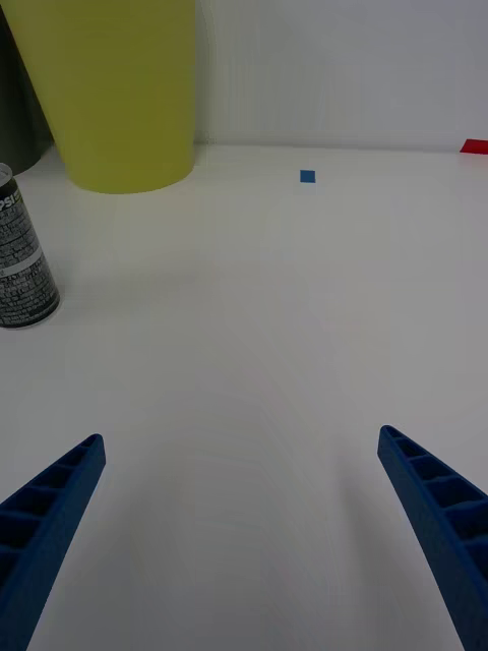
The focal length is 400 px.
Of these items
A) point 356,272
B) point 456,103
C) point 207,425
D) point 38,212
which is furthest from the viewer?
point 456,103

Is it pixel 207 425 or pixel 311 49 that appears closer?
pixel 207 425

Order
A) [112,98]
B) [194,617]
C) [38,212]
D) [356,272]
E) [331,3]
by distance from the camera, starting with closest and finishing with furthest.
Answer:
[194,617], [356,272], [112,98], [38,212], [331,3]

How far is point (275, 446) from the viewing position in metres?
0.226

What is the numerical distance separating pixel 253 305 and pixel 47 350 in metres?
0.154

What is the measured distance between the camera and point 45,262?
0.948ft

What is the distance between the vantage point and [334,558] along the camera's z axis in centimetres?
18.3

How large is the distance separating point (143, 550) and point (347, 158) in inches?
21.32

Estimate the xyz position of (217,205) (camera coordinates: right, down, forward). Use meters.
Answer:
(-0.025, -0.136, 0.442)

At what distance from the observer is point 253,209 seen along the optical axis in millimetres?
438

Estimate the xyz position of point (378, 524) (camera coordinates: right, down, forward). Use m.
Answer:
(0.068, 0.096, 0.195)

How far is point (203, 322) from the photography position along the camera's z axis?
0.986ft

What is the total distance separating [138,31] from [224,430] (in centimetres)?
35.6

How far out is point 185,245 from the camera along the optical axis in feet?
1.247

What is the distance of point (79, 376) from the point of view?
0.855ft

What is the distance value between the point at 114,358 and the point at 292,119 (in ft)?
1.494

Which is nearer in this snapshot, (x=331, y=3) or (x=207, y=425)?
(x=207, y=425)

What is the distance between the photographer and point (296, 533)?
0.192 metres

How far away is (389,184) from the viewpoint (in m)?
0.492

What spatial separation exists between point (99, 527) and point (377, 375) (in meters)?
0.188

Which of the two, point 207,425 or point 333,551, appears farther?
point 207,425

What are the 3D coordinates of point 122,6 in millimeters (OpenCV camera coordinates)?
(-100, -274, 335)

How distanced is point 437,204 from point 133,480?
0.434m
